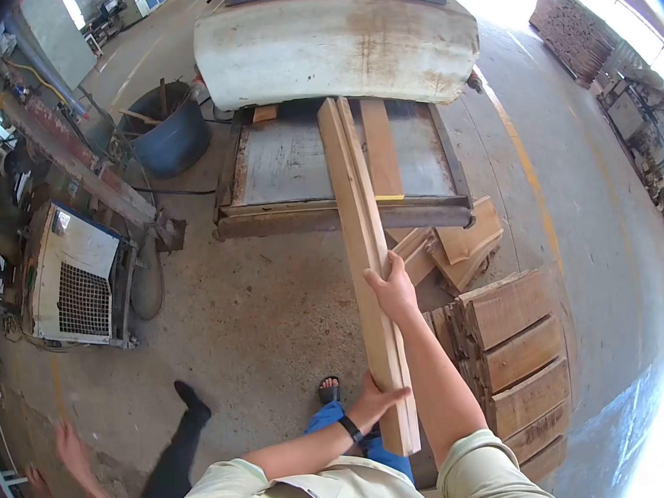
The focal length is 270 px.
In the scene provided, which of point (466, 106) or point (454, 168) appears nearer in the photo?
point (454, 168)

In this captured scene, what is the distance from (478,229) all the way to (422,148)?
82.8cm

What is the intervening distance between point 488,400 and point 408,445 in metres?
0.758

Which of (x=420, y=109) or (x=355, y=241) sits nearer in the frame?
(x=355, y=241)

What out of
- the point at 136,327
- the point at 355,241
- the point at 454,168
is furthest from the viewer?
the point at 136,327

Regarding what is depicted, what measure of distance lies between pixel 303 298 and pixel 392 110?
3.379 ft

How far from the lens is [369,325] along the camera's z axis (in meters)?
0.519

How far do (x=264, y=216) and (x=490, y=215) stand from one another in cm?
136.1

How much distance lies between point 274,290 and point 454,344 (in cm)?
99.5

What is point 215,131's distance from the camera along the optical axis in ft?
5.956

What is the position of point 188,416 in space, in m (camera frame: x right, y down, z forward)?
(-0.806, 0.920, 1.111)

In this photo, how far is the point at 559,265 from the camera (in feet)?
4.727

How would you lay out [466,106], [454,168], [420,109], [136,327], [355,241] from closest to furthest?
[355,241] → [454,168] → [420,109] → [136,327] → [466,106]

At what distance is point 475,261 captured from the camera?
134.8 cm

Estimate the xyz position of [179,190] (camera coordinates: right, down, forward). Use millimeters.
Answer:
(-1110, -432, 1683)

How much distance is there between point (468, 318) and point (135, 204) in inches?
66.97

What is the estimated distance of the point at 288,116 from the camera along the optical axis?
0.759 m

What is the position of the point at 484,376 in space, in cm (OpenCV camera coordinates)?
(65.8, 54.5, 91.5)

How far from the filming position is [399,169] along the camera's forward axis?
2.232 feet

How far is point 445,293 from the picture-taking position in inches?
54.04

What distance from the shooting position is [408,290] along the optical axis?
45.1 cm

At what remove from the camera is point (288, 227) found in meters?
0.662
